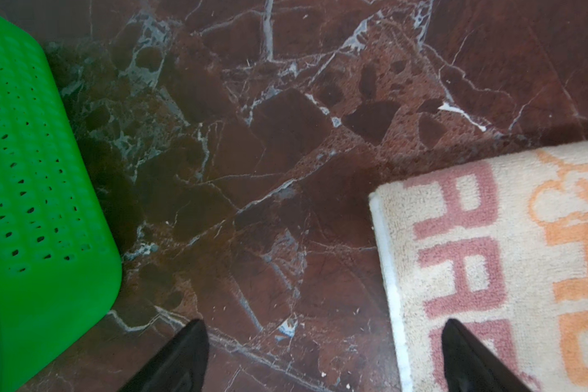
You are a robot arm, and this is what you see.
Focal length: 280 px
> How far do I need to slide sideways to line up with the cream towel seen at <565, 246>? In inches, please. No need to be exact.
right 5
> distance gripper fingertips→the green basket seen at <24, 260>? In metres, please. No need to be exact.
0.14
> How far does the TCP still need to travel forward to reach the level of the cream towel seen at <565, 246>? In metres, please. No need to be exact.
0.05
